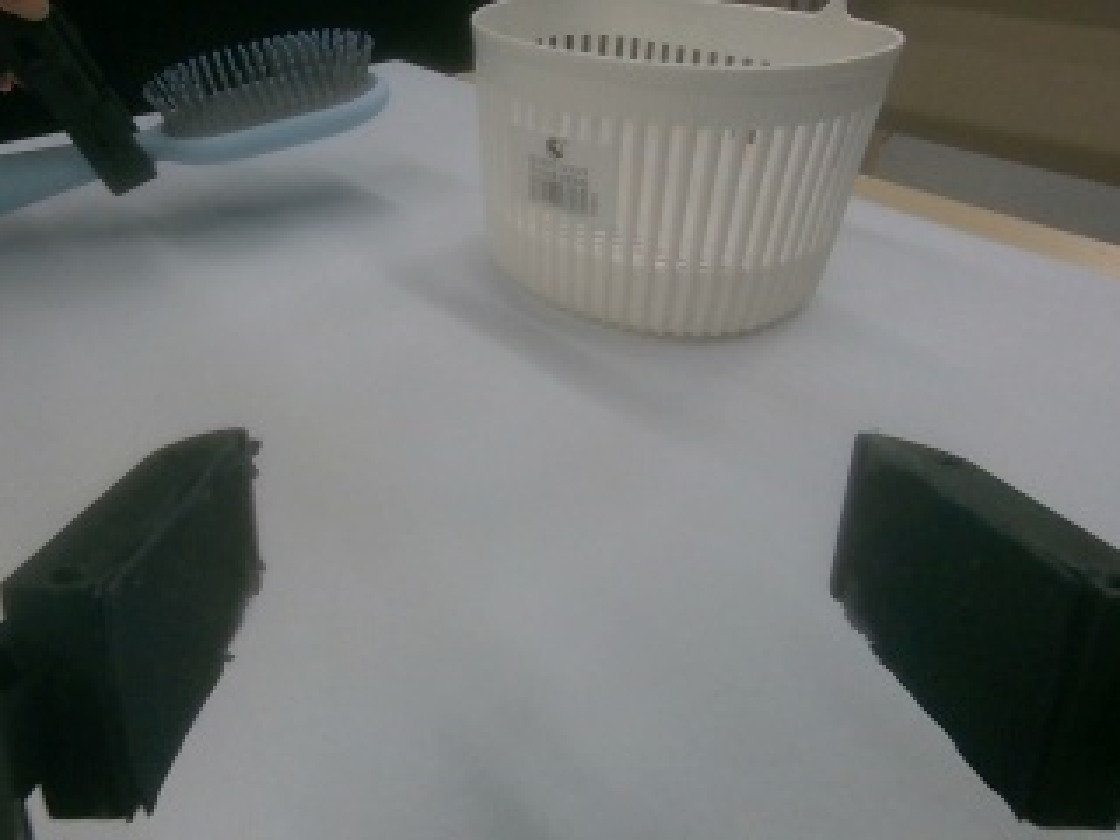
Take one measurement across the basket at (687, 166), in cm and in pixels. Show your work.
Real size ≈ 13.9 cm
Edges: (484, 169), (855, 169)
Size in pixels = 855 − 484 = 371 px
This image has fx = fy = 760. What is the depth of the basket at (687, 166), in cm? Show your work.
Distance from the camera = focal length × real size ÷ size in pixels = 760 × 13.9 ÷ 371 = 28.5 cm
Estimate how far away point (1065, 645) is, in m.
0.064
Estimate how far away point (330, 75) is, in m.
0.377
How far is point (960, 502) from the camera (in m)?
0.076
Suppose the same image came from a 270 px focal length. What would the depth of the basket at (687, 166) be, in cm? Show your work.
Distance from the camera = focal length × real size ÷ size in pixels = 270 × 13.9 ÷ 371 = 10.1 cm
